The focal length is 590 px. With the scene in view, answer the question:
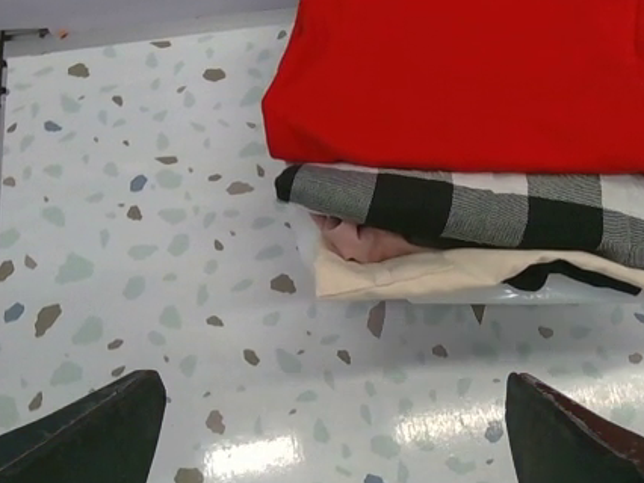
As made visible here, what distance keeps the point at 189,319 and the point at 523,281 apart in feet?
0.79

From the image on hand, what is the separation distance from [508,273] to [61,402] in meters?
0.31

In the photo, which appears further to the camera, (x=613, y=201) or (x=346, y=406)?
(x=346, y=406)

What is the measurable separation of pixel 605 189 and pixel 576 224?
26 mm

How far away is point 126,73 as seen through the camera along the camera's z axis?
0.53 meters

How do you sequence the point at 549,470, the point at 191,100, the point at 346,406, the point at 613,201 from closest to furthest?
1. the point at 549,470
2. the point at 613,201
3. the point at 346,406
4. the point at 191,100

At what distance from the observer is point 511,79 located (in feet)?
1.12

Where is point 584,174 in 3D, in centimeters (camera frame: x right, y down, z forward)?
(13.8, -3.5, 30.2)

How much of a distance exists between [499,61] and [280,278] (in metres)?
0.21

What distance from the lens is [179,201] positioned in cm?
47.2

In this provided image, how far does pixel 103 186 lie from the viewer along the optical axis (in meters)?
0.48

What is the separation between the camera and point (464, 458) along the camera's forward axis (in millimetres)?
378

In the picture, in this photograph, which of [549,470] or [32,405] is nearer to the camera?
[549,470]

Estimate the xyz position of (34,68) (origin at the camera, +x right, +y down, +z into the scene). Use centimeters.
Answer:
(-24.6, -14.8, 53.4)

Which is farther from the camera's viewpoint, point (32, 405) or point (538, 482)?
point (32, 405)

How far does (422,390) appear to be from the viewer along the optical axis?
399mm

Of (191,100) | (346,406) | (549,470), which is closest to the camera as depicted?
(549,470)

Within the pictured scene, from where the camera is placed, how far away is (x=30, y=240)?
0.46 metres

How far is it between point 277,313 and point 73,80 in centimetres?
27.7

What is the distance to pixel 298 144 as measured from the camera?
32.6cm

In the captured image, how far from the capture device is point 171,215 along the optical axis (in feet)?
1.53

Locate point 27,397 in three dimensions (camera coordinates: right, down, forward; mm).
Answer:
(-203, 108, 413)

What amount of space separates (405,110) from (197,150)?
21.7cm
